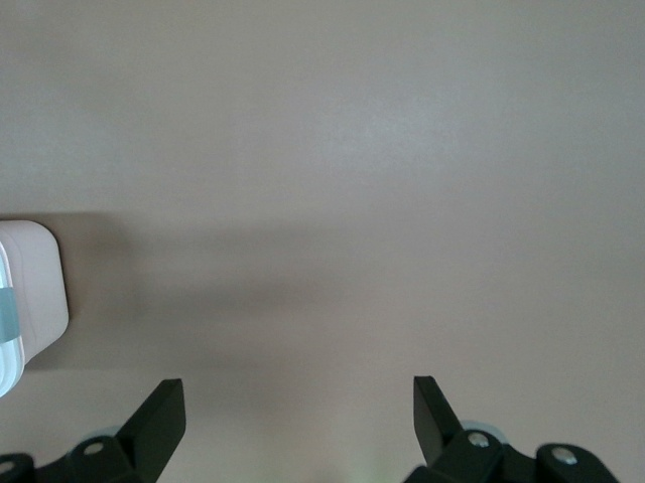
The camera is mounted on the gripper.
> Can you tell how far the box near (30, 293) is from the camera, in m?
Estimated at 0.511 m.
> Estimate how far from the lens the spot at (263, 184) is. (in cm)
Looks like 58.0 cm.
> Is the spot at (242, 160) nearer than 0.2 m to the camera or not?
No
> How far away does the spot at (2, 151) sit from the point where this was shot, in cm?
57.6 cm, roughly.
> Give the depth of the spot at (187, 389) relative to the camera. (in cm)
63.8 cm, roughly.
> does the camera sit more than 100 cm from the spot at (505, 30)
No
